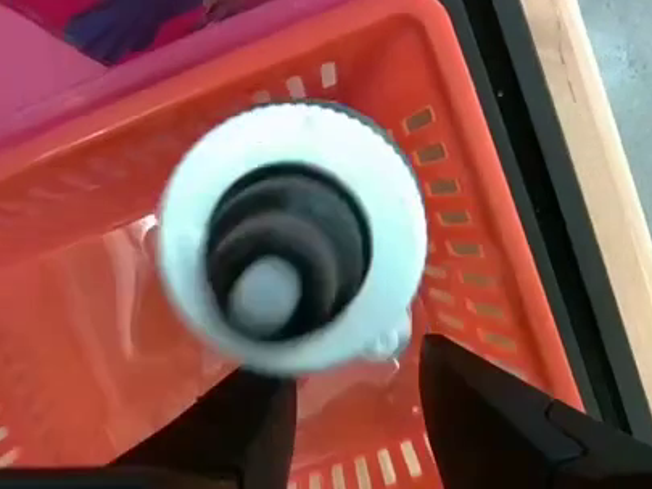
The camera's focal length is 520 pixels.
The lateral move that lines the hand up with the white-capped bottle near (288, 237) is 13 mm left.
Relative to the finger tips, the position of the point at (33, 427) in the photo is lower.
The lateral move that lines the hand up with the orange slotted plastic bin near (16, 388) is 99 mm left.
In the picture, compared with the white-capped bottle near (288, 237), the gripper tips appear lower.
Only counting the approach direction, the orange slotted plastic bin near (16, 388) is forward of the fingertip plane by 35 mm.
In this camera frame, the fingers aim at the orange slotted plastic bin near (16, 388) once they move down.
